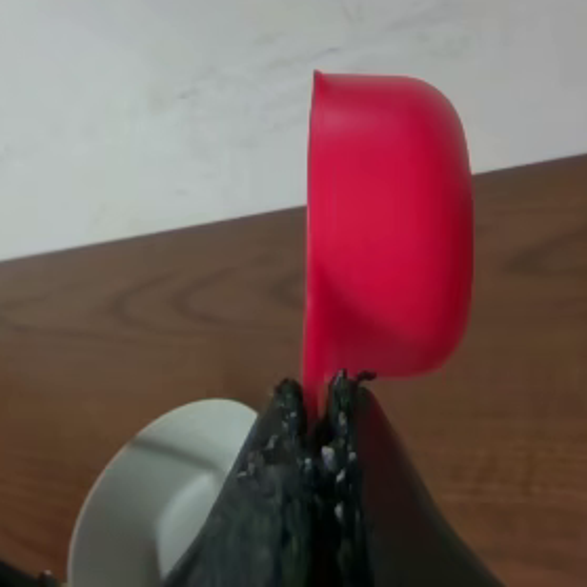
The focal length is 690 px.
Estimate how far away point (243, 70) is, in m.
0.567
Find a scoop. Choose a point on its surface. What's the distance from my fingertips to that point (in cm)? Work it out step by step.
Where the fingertips would meet: pixel (298, 455), depth ~ 9.5 cm
Scoop: pixel (388, 167), depth ~ 10.2 cm
Forward = object depth - fingertip depth = 10.2 - 9.5 = 0.7 cm
Right of the fingertips ~ 1.3 cm
Down from the fingertips ~ -4.0 cm
Total distance = sqrt(forward**2 + right**2 + down**2) = sqrt(0.7**2 + 1.3**2 + (-4.0)**2) = 4.3 cm
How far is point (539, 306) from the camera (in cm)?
42.7
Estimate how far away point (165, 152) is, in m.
0.658
